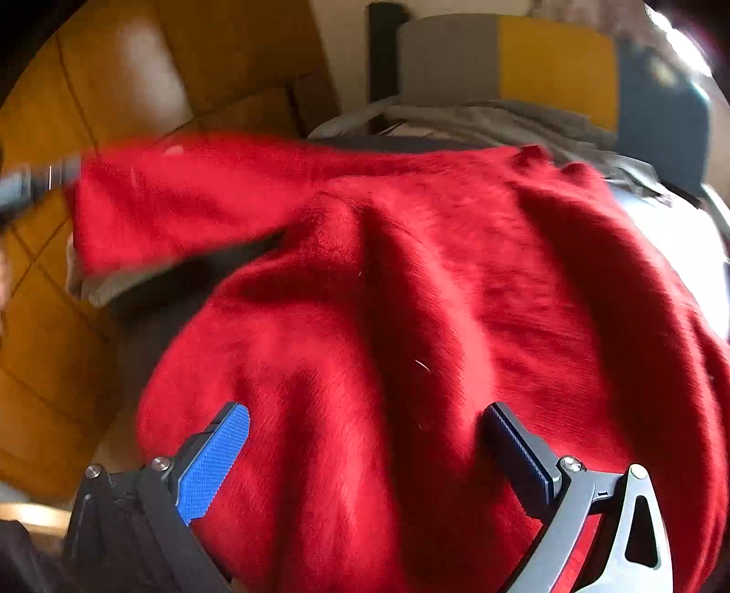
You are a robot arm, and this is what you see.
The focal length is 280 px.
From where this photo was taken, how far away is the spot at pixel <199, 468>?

It's roughly 6.6 cm from the lens.

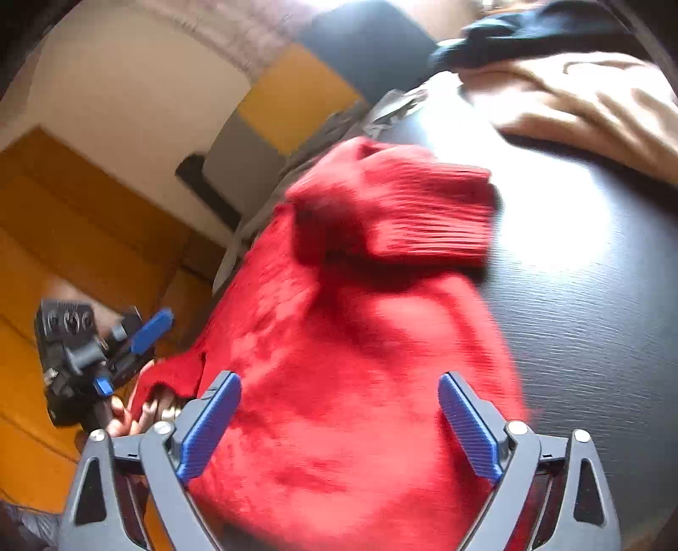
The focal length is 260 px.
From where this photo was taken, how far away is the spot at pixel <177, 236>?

It's roughly 140.0 cm from the lens.

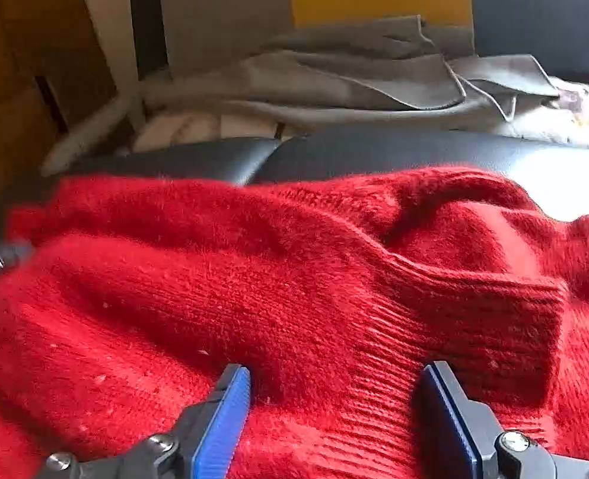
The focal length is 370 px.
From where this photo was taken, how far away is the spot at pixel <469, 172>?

It's roughly 15.8 cm from the lens.

